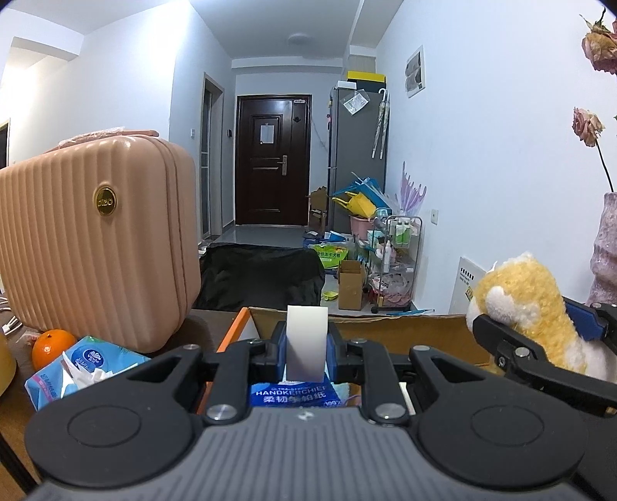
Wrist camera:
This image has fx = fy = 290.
Say the depth of point (225, 162).
about 12.9 ft
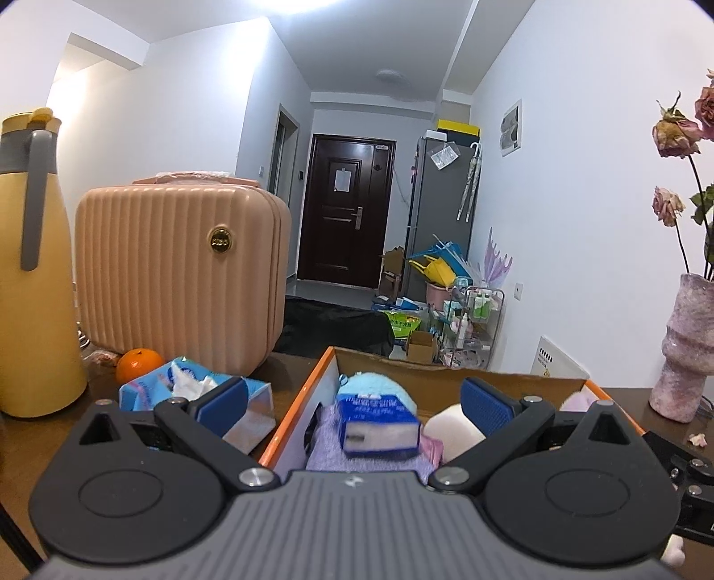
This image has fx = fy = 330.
Say the depth of point (451, 412).
about 0.9 ft
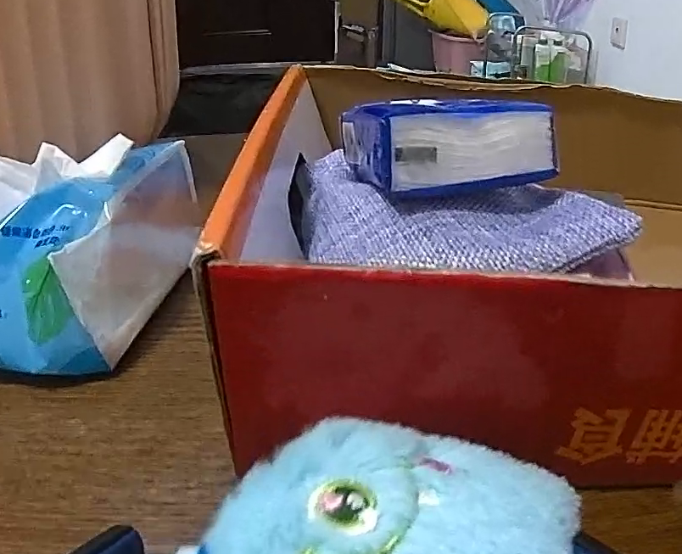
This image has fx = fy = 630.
Say the depth of the blue tissue pack at (29, 271).
about 0.7 ft
